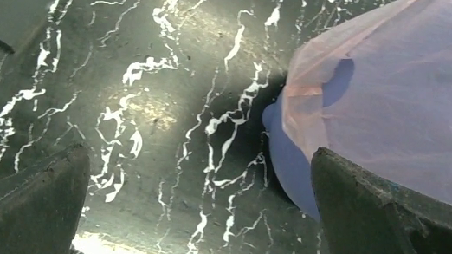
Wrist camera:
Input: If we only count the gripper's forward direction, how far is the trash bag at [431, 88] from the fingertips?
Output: It's 6.1 cm.
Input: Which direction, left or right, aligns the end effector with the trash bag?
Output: From what I can see, right.
